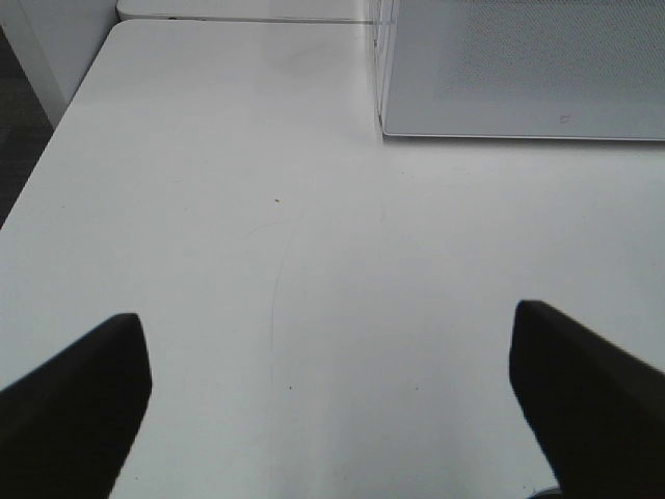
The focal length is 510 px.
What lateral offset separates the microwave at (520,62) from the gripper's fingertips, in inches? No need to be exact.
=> Right 7 in.
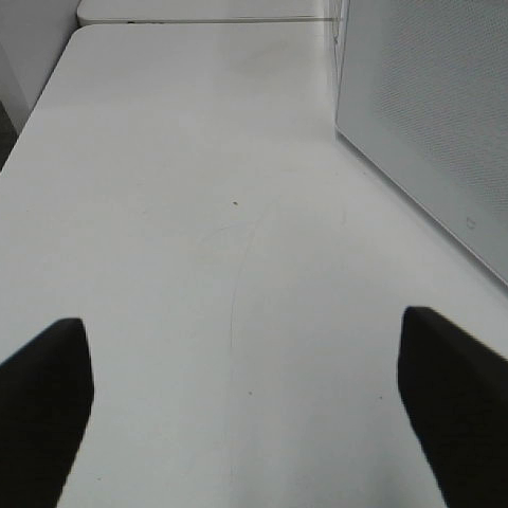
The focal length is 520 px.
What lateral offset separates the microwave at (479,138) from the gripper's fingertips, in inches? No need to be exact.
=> Right 7 in.
